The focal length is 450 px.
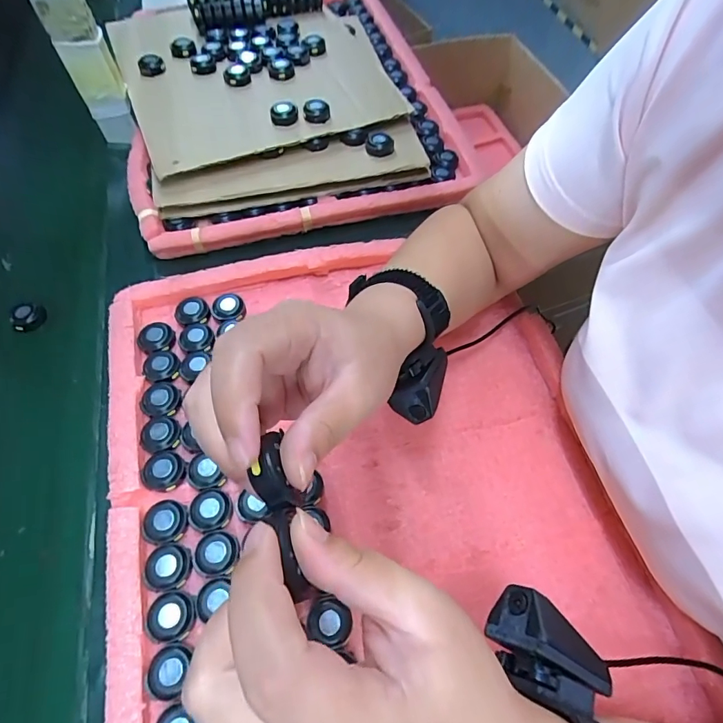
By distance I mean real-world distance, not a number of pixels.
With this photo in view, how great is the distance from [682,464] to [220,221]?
45.6cm

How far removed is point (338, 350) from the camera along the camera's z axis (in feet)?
0.649

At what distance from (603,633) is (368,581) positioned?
0.247 metres

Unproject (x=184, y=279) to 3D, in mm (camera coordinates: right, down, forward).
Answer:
(-167, -77, 423)

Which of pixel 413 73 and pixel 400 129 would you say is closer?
pixel 400 129

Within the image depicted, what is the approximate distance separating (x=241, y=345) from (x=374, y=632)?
0.108 m

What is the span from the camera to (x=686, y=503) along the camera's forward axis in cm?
24.7

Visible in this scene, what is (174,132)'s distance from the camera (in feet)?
1.600

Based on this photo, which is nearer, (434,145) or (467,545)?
(467,545)

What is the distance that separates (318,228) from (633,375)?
341 millimetres

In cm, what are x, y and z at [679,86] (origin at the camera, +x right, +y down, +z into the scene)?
(15.1, -13.0, 21.1)

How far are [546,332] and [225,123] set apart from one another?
418mm

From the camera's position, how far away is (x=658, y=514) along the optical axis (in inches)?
10.38

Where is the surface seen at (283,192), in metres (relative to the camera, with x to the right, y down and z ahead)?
(-0.084, -0.181, 0.476)

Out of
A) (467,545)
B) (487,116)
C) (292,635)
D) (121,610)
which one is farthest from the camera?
(487,116)

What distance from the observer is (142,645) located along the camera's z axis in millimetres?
278

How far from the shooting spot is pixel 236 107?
523 mm

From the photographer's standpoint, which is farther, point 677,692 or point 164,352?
point 164,352

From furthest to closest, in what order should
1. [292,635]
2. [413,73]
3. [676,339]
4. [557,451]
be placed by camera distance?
[413,73]
[557,451]
[676,339]
[292,635]

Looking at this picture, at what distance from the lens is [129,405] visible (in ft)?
1.168

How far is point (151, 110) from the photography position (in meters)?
0.496

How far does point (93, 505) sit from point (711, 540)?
0.420m

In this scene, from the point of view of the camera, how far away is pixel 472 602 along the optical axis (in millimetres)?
305
